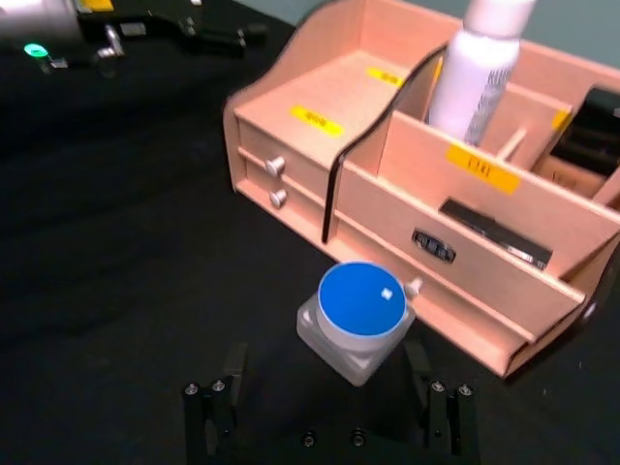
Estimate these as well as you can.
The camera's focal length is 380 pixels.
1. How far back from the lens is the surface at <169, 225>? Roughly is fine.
About 33 cm
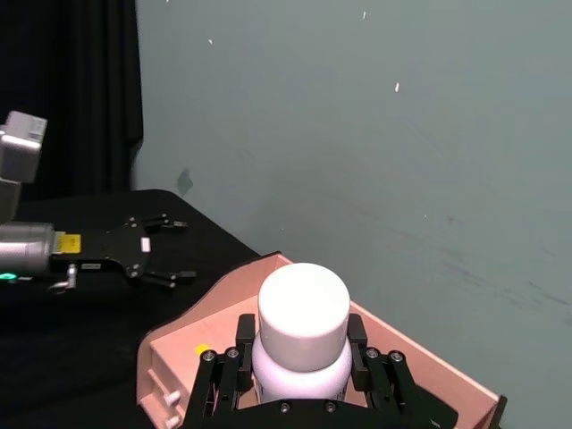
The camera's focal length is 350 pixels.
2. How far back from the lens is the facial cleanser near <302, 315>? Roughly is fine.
About 12 cm
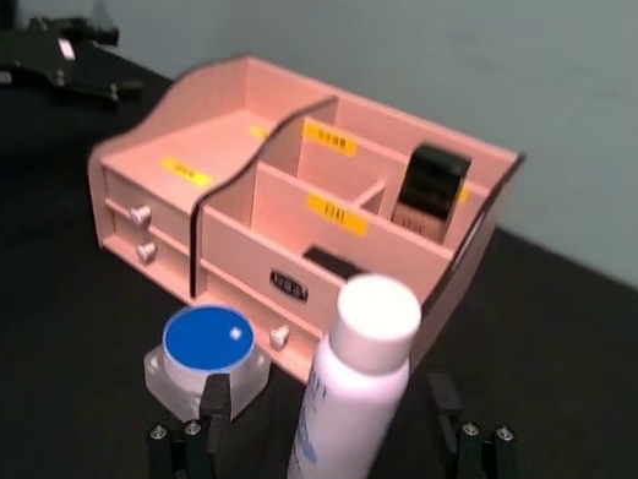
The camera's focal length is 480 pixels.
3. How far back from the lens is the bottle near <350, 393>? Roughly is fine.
About 20 cm
